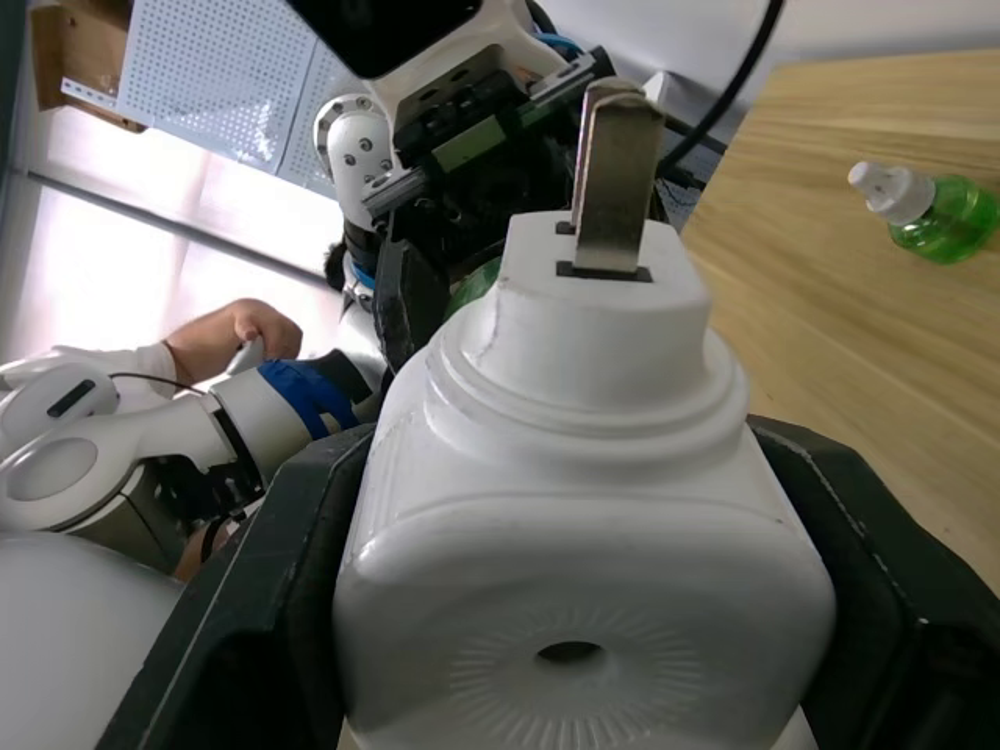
Where is the bottle located with respect to the camera? Answer as x, y, z in cm, with axes x right, y down, z forward.
Answer: (24.3, -8.4, 33.0)
